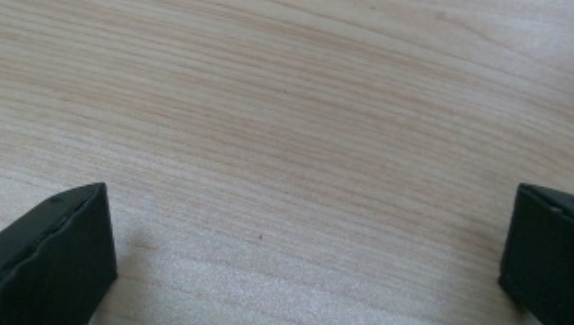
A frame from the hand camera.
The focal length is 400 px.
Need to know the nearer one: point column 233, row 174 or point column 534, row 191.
It's point column 534, row 191.

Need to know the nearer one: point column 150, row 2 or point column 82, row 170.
It's point column 82, row 170.

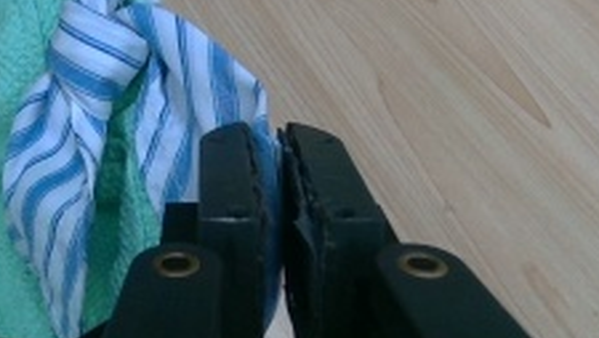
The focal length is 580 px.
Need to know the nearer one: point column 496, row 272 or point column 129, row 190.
It's point column 129, row 190.

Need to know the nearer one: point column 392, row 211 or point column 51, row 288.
It's point column 51, row 288.

